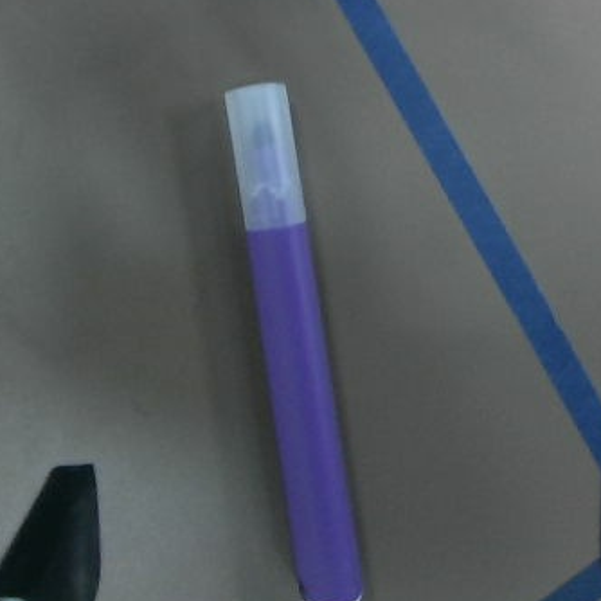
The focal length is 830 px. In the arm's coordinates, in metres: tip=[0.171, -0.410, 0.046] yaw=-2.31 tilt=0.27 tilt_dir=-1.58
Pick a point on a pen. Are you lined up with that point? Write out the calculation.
Pen: pixel (317, 497)
Spot straight below the gripper: (292, 424)
Offset right in the image ≈ 0.006 m
Offset up in the image ≈ -0.018 m
Image right, in the arm's axes = (cos(yaw), sin(yaw)) = (cos(-2.31), sin(-2.31)) = (-0.674, -0.739)
Image up, in the arm's axes = (-sin(yaw), cos(yaw)) = (0.739, -0.674)
Move = offset right × image right + offset up × image up = 0.006 × (-0.674, -0.739) + (-0.018) × (0.739, -0.674) = (-0.017, 0.008) m
New position = tip + move = (0.171, -0.410) + (-0.017, 0.008) = (0.154, -0.402) m
Length of the move = √((-0.017)² + 0.008²) = 0.019 m
Lined up (within 0.02 m)? 0.019 < 0.02, so yes
